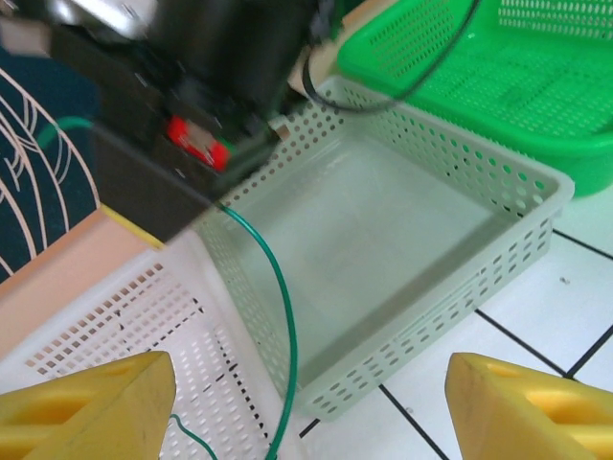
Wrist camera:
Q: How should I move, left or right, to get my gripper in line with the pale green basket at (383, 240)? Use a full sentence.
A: In this image, the pale green basket at (383, 240) sits on the gripper's right.
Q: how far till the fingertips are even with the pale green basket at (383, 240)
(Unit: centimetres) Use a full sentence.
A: The approach-axis offset between the TCP and the pale green basket at (383, 240) is 28.0 centimetres.
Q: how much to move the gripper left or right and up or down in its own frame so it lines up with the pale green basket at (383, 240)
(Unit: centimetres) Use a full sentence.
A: To center the pale green basket at (383, 240) on the tool axis, the gripper moves 7.9 centimetres right and 11.0 centimetres down.
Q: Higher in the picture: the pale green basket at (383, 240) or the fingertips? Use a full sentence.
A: In the picture, the pale green basket at (383, 240) appears higher than the fingertips.
